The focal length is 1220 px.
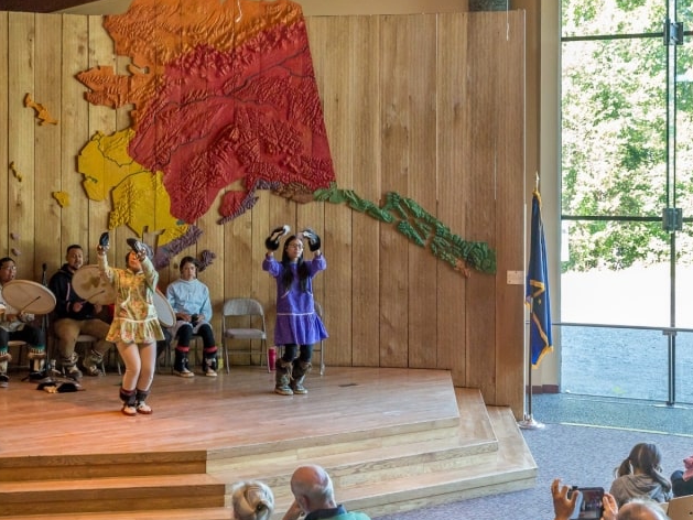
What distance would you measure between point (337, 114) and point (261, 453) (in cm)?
422

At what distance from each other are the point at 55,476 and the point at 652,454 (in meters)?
3.68

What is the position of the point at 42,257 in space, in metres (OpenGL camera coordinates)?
(-2.73, 0.03, -10.78)

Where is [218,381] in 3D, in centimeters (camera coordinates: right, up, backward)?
(-111, -106, -1051)

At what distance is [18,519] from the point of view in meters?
7.24

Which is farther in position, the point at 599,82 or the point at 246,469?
the point at 599,82

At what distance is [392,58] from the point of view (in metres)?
11.3

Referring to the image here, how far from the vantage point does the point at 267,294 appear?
11.3m

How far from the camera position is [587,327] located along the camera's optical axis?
1196 centimetres

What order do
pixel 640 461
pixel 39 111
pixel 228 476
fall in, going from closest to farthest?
pixel 640 461, pixel 228 476, pixel 39 111

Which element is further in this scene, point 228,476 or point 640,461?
point 228,476

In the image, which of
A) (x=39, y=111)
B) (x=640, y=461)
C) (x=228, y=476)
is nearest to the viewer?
(x=640, y=461)

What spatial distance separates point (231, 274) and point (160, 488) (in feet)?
13.0

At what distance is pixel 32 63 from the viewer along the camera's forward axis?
10725mm

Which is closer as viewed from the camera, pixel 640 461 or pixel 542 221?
pixel 640 461

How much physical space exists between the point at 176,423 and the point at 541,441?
3.26 metres

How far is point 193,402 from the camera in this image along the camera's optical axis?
9.51 meters

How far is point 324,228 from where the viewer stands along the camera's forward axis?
37.1 feet

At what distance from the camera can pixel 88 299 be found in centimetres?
1013

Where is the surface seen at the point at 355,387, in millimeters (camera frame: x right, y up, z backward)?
(74, -1080, -10328)

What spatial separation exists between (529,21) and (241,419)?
17.5 ft

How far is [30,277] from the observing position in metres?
10.8

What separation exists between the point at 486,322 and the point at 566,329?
119 cm
